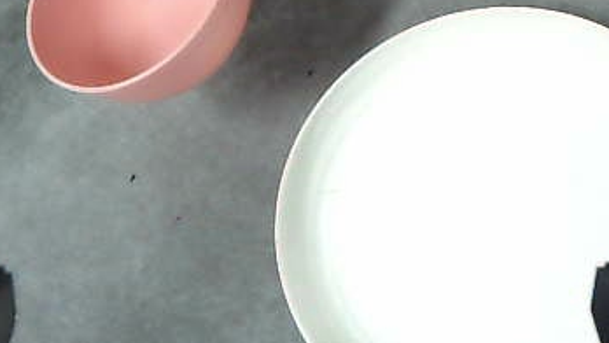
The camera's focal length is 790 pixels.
Does a rightward nudge carry the plate at (x=510, y=219) away from the centre or toward the centre of the image?
(A) toward the centre
(B) away from the centre
Answer: B
Does hugging the right side of the frame give less or more clearance from the plate at (x=510, y=219) than hugging the left side?
(A) more
(B) less
Answer: B
